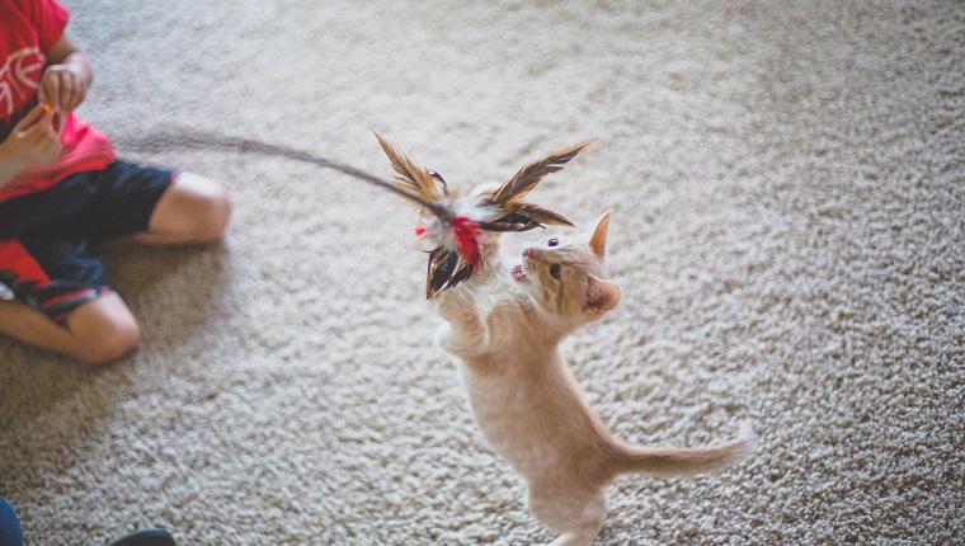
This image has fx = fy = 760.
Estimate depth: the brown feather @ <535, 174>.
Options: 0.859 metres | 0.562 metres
0.562 metres
